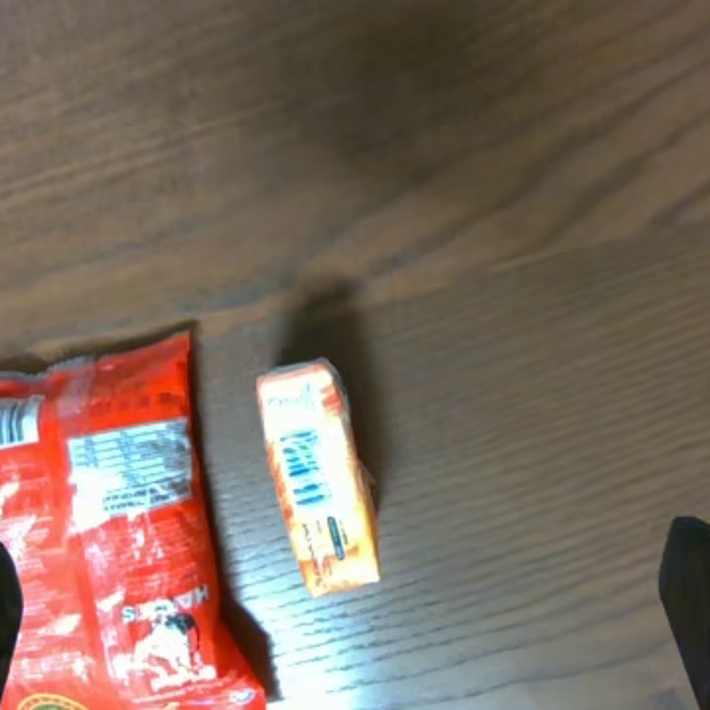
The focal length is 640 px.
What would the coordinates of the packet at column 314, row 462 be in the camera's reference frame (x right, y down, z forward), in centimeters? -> (-0.3, 3.6, 20.8)
